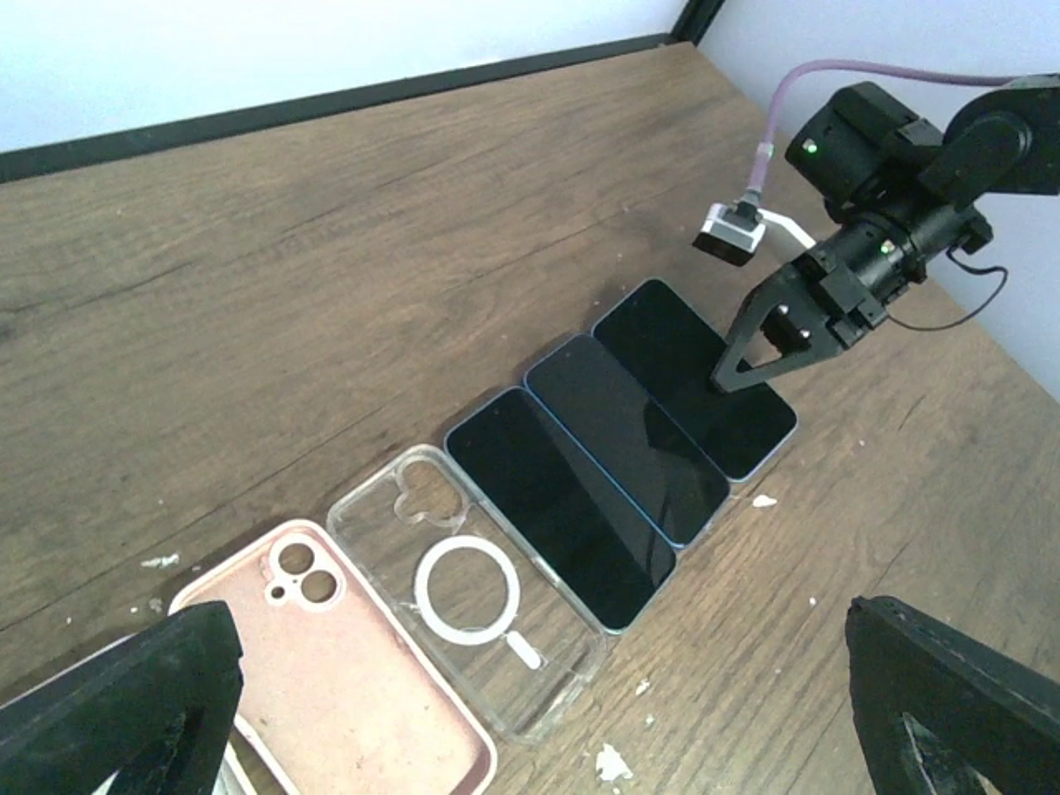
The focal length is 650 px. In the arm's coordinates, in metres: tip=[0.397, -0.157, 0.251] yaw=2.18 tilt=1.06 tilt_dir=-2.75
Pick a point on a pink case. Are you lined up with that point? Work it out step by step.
Pink case: at (348, 711)
Where the gripper would land, going straight down: (352, 767)
Error right in the picture ≈ -0.005 m
Error up in the picture ≈ 0.021 m
Picture right, in the arm's axes = (cos(yaw), sin(yaw)) = (cos(2.18), sin(2.18)) = (-0.572, 0.820)
Picture up, in the arm's axes = (-sin(yaw), cos(yaw)) = (-0.820, -0.572)
Move = error right × picture right + error up × picture up = -0.005 × (-0.572, 0.820) + 0.021 × (-0.820, -0.572) = (-0.014, -0.016) m
New position = tip + move = (0.397, -0.157) + (-0.014, -0.016) = (0.383, -0.173) m
Length of the move = √((-0.014)² + (-0.016)²) = 0.021 m
Lined up (within 0.02 m)? 0.021 ≥ 0.02, so no
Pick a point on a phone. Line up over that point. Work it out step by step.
Phone: at (653, 332)
Where the gripper would land, going straight down: (352, 767)
Error right in the picture ≈ 0.172 m
Error up in the picture ≈ 0.279 m
Picture right, in the arm's axes = (cos(yaw), sin(yaw)) = (cos(2.18), sin(2.18)) = (-0.572, 0.820)
Picture up, in the arm's axes = (-sin(yaw), cos(yaw)) = (-0.820, -0.572)
Move = error right × picture right + error up × picture up = 0.172 × (-0.572, 0.820) + 0.279 × (-0.820, -0.572) = (-0.327, -0.019) m
New position = tip + move = (0.397, -0.157) + (-0.327, -0.019) = (0.070, -0.176) m
Length of the move = √((-0.327)² + (-0.019)²) = 0.328 m
Already lined up (within 0.02 m)? 0.328 ≥ 0.02, so no
